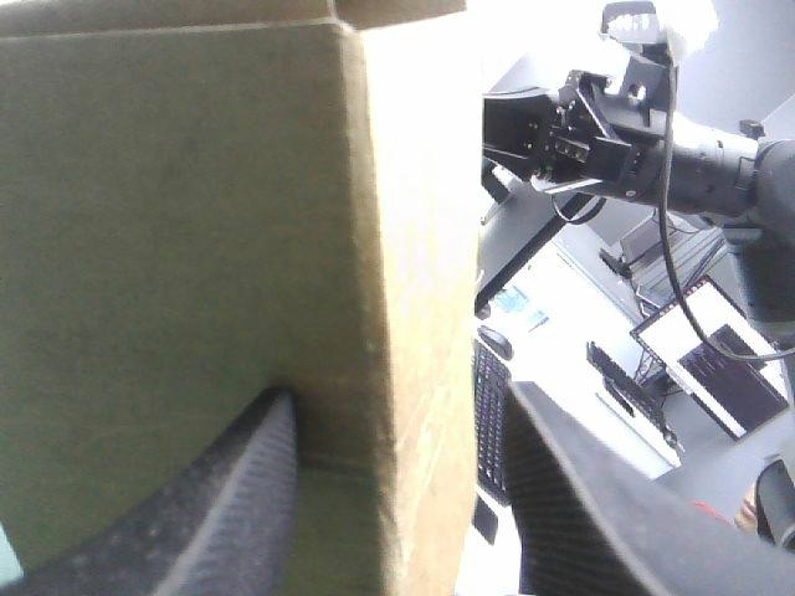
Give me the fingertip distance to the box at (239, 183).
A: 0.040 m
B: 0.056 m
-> B
